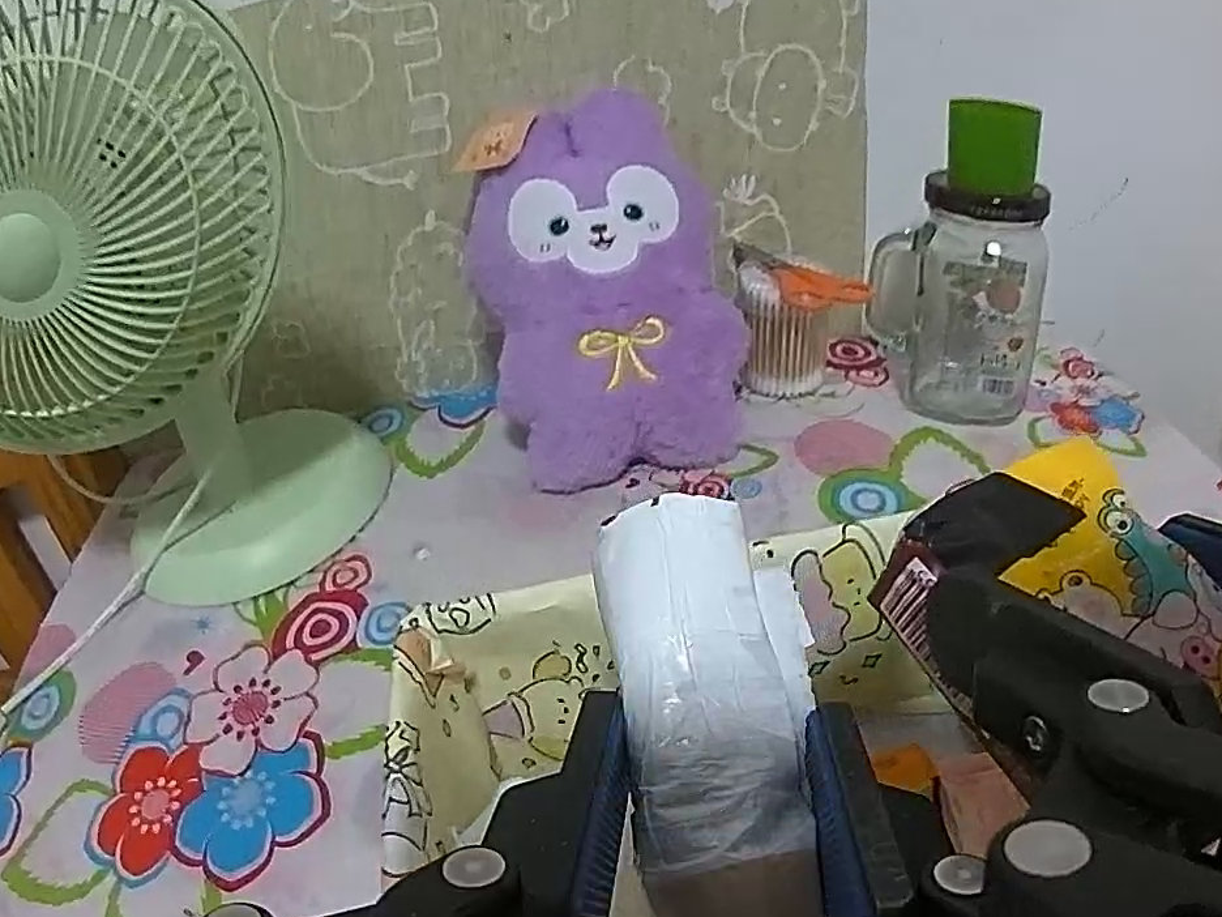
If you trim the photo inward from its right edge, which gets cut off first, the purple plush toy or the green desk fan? The purple plush toy
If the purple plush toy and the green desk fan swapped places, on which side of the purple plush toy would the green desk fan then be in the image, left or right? Right
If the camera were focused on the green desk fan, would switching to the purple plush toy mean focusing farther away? Yes
